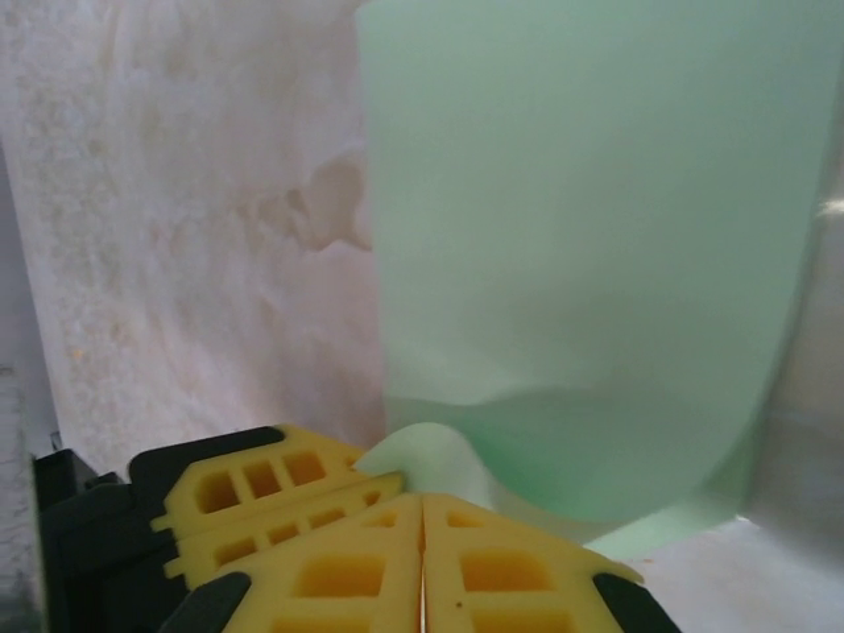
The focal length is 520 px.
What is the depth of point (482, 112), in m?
0.113
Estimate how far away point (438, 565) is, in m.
0.065
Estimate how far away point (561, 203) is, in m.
0.105
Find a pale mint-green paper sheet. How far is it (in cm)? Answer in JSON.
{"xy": [596, 170], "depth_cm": 9.8}
